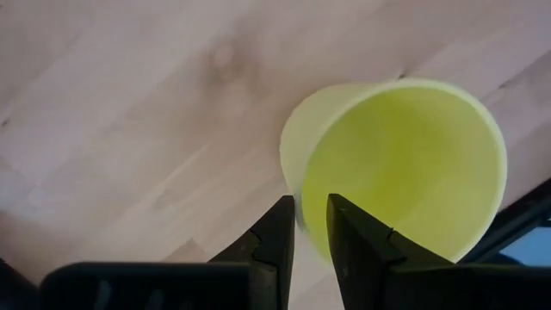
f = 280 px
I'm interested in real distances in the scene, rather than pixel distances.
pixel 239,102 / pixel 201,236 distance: 10.1 centimetres
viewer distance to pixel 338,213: 8.4 centimetres
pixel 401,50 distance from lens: 18.1 centimetres
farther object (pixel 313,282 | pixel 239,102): Pixel 313,282
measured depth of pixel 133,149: 18.3 centimetres
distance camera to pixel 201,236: 20.4 centimetres
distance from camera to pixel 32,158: 17.9 centimetres
